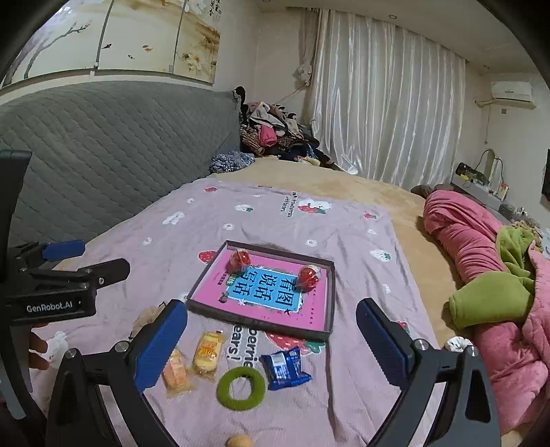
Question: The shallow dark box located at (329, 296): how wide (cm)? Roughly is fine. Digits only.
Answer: 32

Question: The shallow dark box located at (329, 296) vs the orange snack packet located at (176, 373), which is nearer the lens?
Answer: orange snack packet

